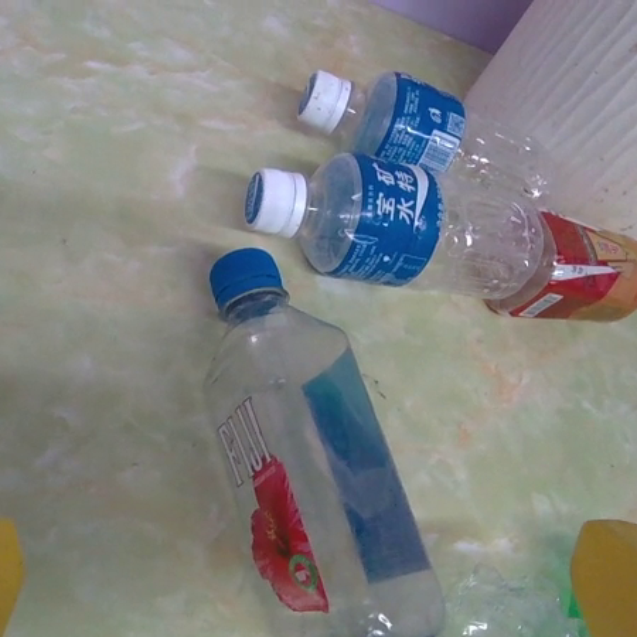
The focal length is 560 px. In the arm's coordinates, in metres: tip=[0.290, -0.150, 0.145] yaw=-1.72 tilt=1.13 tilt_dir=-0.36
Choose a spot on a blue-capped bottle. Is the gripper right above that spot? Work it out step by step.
Blue-capped bottle: pixel (347, 586)
Where the gripper would land: (143, 603)
Error right in the image ≈ 0.052 m
Error up in the image ≈ 0.003 m
Image right, in the arm's axes = (cos(yaw), sin(yaw)) = (cos(-1.72), sin(-1.72)) = (-0.149, -0.989)
Image up, in the arm's axes = (-sin(yaw), cos(yaw)) = (0.989, -0.149)
Move = error right · image right + error up · image up = 0.052 · (-0.149, -0.989) + 0.003 · (0.989, -0.149) = (-0.005, -0.052) m
New position = tip + move = (0.290, -0.150) + (-0.005, -0.052) = (0.285, -0.202) m
Distance to move = √((-0.005)² + (-0.052)²) = 0.052 m
Lined up (within 0.02 m)? 0.052 ≥ 0.02, so no
